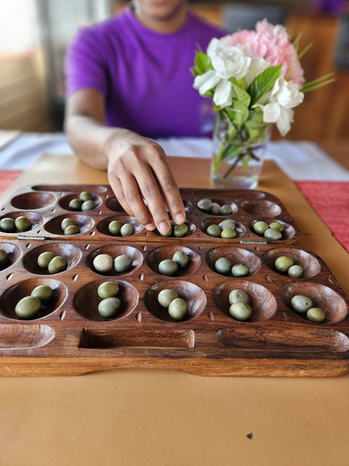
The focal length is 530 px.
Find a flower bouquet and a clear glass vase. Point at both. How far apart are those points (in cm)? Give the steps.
Flower bouquet: pixel (250, 96), depth ≈ 80.5 cm
Clear glass vase: pixel (238, 151), depth ≈ 89.9 cm
Gap in the image plane ≈ 6.9 cm
Depth gap = 89.9 - 80.5 = 9.4 cm
Straight-line distance = sqrt(gap in the image plane^2 + depth gap^2) = sqrt(6.9^2 + 9.4^2) = 11.7 cm
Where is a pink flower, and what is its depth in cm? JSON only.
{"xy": [271, 48], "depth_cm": 78.5}
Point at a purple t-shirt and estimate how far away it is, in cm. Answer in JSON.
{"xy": [144, 75], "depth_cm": 124.9}
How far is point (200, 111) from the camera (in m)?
1.302
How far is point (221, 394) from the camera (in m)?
0.585
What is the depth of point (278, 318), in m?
0.632
